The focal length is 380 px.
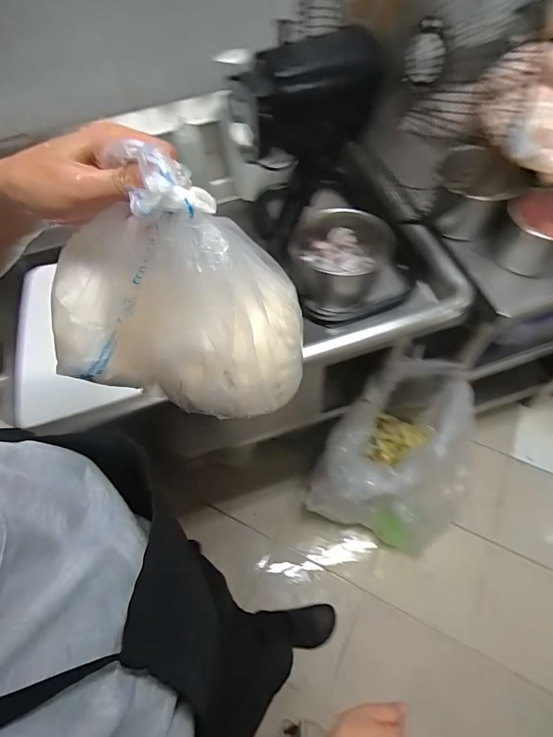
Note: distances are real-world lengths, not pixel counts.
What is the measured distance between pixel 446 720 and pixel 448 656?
0.437ft

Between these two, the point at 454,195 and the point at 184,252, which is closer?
the point at 184,252

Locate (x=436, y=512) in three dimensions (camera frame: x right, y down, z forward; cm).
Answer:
(43.3, 39.1, 104.1)

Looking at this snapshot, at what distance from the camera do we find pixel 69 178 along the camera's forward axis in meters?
0.227

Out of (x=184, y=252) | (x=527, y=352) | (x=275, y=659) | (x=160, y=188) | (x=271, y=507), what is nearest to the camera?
(x=160, y=188)

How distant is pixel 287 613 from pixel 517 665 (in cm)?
61.8

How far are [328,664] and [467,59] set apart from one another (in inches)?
55.80

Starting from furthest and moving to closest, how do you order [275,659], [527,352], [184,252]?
[527,352] → [275,659] → [184,252]

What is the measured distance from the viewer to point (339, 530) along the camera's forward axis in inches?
48.27

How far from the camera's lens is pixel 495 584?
111.3cm

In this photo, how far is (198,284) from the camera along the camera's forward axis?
0.827 feet

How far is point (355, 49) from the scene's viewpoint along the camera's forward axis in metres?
0.474

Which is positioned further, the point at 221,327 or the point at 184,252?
the point at 221,327

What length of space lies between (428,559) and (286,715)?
0.571 meters

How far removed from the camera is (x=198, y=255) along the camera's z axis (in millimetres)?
243

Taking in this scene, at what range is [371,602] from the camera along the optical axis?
1128mm

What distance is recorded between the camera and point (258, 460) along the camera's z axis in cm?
132.8

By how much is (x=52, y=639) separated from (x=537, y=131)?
798mm

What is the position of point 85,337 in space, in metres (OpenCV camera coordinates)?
(-0.142, -0.023, 0.286)

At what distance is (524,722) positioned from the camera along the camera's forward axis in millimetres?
946

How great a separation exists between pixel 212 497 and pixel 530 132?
1.244 metres

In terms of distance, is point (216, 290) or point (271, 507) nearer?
point (216, 290)

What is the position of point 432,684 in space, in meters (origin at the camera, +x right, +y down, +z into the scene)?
(0.410, 0.833, 1.012)
